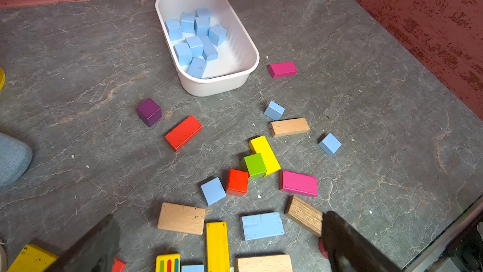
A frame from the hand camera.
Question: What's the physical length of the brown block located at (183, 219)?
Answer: approx. 6 cm

